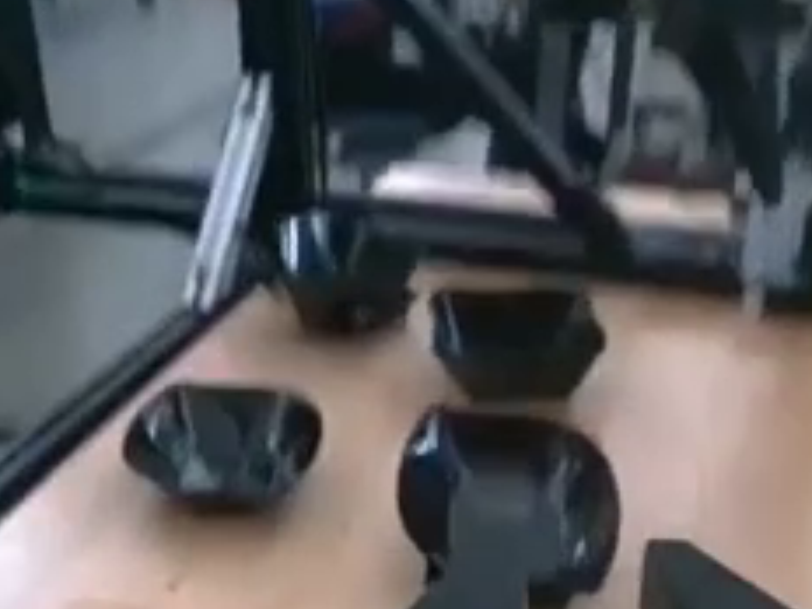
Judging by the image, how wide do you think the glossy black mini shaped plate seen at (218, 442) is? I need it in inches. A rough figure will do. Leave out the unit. 3
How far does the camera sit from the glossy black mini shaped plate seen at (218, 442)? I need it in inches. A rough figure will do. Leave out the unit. 19
